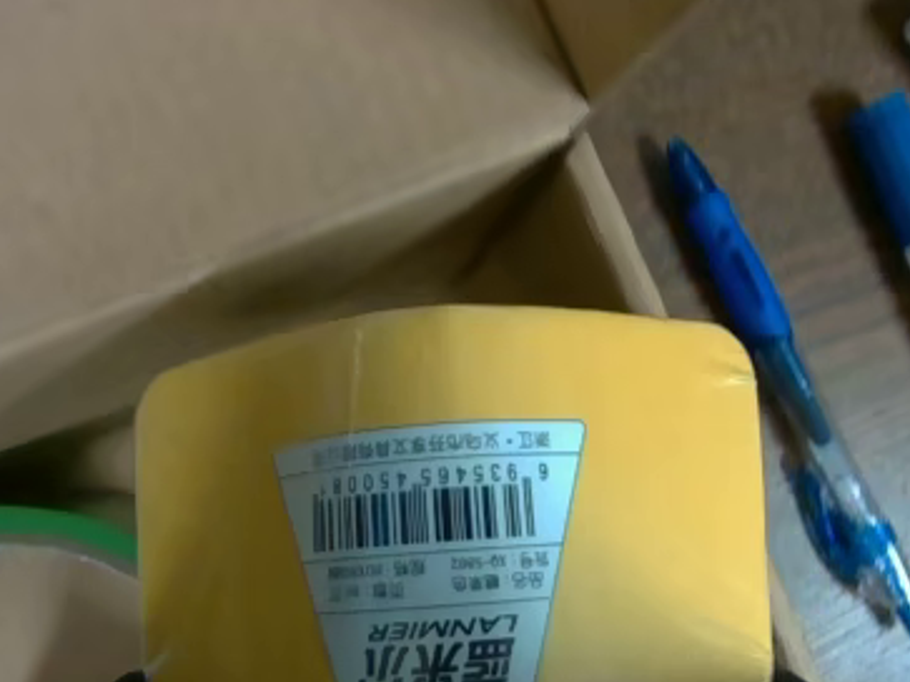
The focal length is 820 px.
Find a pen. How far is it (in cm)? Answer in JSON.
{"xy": [851, 532], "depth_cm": 21.3}
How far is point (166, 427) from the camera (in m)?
0.085
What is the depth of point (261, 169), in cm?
9.3
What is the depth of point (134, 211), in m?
0.090
